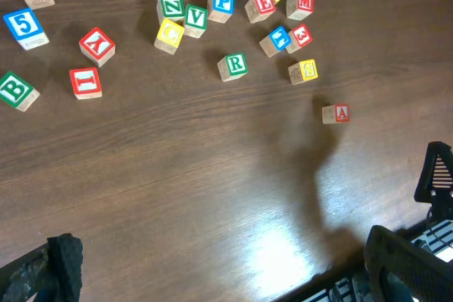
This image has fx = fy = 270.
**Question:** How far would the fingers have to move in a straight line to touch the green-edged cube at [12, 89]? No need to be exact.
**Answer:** 32 cm.

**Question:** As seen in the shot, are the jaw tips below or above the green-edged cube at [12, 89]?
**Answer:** Below.

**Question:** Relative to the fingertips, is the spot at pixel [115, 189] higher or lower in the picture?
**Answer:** Higher.

